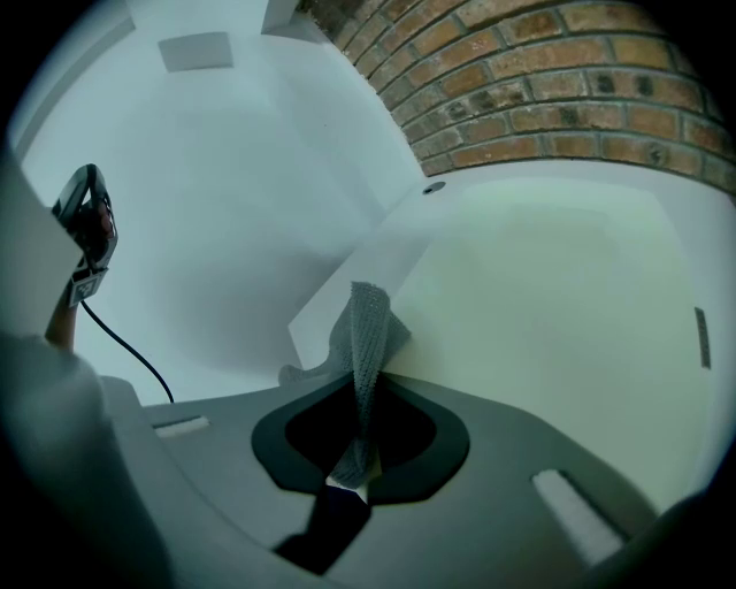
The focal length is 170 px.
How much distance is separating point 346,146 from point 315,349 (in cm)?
47.8

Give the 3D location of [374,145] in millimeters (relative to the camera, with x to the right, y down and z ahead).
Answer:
(14, -398, 398)

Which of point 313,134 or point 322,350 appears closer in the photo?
point 322,350

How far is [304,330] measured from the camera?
0.339 m

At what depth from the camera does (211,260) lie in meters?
0.303

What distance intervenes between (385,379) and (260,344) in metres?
0.444

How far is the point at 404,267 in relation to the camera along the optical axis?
0.281 metres

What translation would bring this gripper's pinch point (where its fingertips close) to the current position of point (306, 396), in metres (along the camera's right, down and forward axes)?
(-0.022, -0.004, -0.038)

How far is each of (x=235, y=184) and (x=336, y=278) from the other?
12.49 inches

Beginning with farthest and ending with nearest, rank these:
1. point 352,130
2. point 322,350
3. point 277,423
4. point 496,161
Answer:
point 352,130 → point 496,161 → point 322,350 → point 277,423

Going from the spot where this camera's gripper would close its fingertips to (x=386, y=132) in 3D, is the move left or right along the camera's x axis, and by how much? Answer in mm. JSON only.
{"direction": "right", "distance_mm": 58}

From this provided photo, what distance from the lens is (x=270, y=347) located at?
420mm

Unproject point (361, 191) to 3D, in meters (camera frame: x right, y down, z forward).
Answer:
(-0.021, -0.260, 0.425)

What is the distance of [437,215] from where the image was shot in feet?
1.055

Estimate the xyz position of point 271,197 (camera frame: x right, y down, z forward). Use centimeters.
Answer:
(-21.8, -20.6, 33.1)

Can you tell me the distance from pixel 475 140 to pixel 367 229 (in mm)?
364

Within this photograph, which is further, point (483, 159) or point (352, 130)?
point (352, 130)

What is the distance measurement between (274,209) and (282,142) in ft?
0.539

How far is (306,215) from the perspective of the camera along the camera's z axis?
0.379 meters

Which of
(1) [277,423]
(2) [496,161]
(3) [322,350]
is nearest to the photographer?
(1) [277,423]

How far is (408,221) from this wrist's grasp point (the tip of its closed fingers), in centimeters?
35.3

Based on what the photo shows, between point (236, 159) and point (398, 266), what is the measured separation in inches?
16.60

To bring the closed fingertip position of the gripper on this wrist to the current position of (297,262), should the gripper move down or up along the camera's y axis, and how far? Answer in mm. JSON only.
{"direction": "up", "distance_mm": 117}

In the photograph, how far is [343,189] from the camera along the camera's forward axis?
40.1 cm

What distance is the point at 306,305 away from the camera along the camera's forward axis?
0.406 m

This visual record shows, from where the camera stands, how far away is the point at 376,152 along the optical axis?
408 mm

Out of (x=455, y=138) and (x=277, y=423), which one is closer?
(x=277, y=423)
